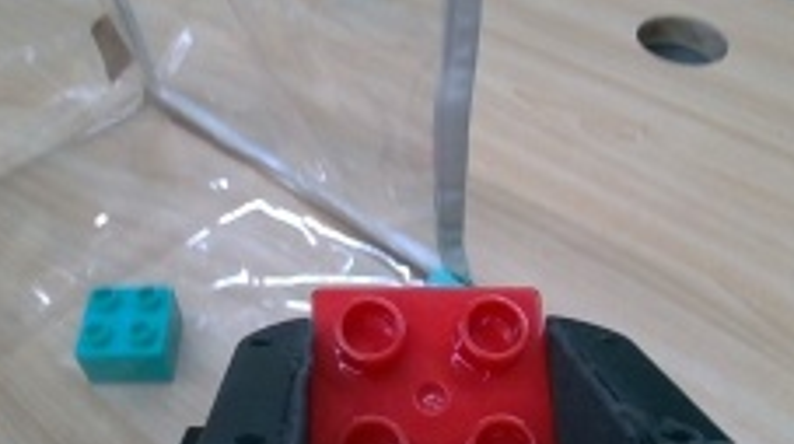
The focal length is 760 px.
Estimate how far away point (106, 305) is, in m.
0.276
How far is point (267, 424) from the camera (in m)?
0.076
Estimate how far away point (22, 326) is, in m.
0.299
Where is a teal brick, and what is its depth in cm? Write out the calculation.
Location: (134, 319)
Endpoints: (82, 335), (180, 335)
Size in the image = 180 - 82 = 98 px
Actual size ≈ 3.4 cm
Distance from the camera = focal length · actual size / size in the image = 760 · 3.4 / 98 = 26.4 cm
